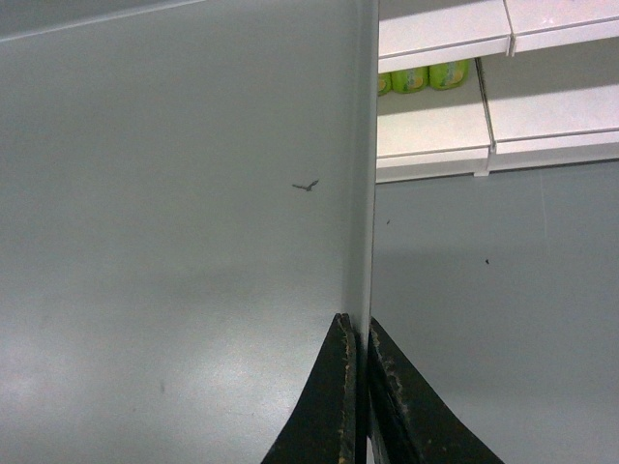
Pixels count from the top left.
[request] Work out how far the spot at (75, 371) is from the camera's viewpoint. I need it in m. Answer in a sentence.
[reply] Its depth is about 0.121 m.
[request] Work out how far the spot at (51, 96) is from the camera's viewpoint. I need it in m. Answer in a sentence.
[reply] Its depth is about 0.175 m.
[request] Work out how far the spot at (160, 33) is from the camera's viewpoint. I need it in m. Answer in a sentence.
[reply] Its depth is about 0.171 m.
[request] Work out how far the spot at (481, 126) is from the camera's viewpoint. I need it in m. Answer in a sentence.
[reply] Its depth is about 0.951 m.
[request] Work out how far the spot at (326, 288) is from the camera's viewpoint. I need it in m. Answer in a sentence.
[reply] Its depth is about 0.112 m.
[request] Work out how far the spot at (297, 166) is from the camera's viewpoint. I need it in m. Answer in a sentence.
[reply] Its depth is about 0.131 m.
